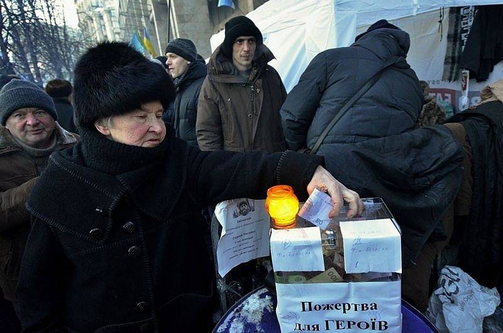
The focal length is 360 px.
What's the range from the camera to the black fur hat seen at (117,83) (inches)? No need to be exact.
37 inches

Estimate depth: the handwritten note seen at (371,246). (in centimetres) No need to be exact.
79 centimetres

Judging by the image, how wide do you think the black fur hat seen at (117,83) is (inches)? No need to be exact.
10 inches

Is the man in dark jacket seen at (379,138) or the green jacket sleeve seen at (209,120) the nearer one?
The man in dark jacket

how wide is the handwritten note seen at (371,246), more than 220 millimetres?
No

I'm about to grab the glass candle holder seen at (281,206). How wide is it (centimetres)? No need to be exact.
8 centimetres

